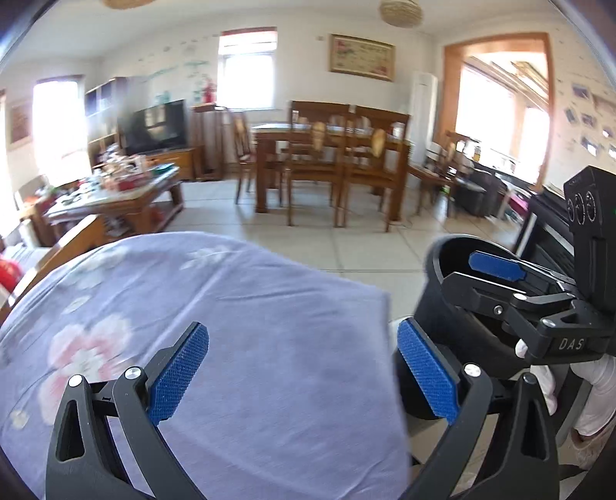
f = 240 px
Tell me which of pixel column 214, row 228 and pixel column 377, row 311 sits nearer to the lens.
Pixel column 377, row 311 is closest.
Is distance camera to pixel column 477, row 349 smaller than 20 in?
Yes
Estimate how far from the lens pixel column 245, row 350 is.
About 7.6 in from the camera.
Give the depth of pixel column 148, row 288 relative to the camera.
Depth: 9.7 in.
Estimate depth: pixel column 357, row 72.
I'd say 99.7 in.
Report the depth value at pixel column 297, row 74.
Maybe 101.8 in.
